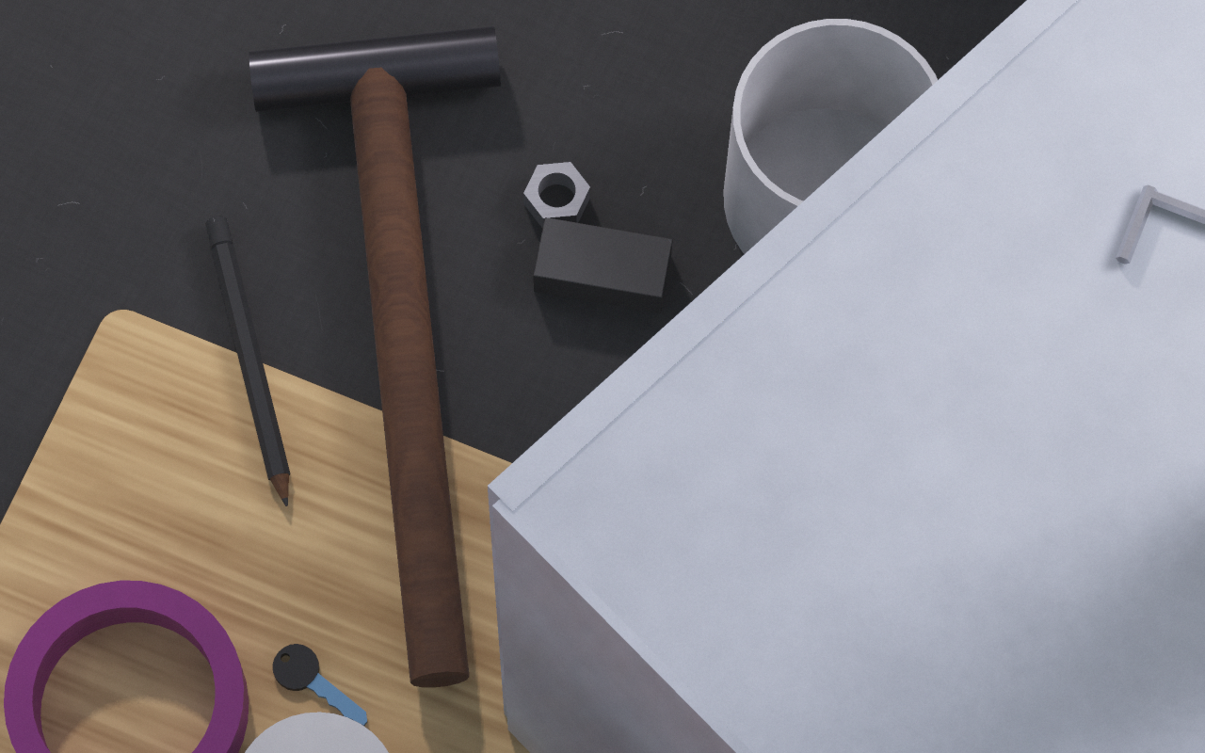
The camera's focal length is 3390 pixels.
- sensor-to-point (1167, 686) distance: 1.11 m
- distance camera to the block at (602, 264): 1.48 m
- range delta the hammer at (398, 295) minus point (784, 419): 0.33 m
